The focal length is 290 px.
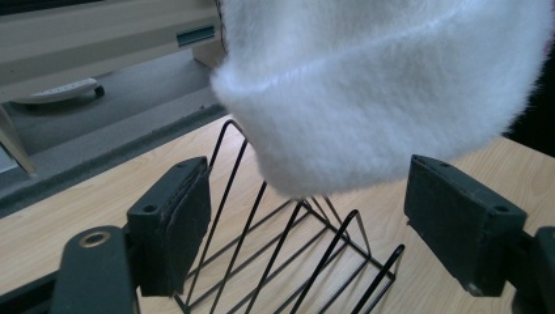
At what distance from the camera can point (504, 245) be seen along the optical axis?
0.214ft

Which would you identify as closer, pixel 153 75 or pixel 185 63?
pixel 153 75

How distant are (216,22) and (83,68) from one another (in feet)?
2.207

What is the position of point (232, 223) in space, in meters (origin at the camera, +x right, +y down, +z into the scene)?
(-0.059, 0.085, 0.367)

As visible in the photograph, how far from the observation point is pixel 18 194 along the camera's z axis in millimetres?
1139

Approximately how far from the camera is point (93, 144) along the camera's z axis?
1.363 meters

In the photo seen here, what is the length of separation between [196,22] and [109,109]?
0.695 meters

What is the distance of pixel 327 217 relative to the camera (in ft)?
1.241

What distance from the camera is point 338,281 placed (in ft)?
1.034

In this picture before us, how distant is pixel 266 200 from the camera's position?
395 millimetres

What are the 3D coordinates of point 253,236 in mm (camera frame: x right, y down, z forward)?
(-31, 98, 354)

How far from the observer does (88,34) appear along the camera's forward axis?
1.111 meters

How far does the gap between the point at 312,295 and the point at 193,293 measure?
127 millimetres

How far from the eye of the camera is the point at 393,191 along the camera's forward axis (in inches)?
16.34

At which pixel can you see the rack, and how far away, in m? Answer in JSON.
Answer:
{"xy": [295, 255], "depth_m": 0.335}

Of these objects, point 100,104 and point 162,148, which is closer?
point 162,148

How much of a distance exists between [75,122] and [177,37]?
2.342 ft

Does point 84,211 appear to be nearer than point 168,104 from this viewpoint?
Yes
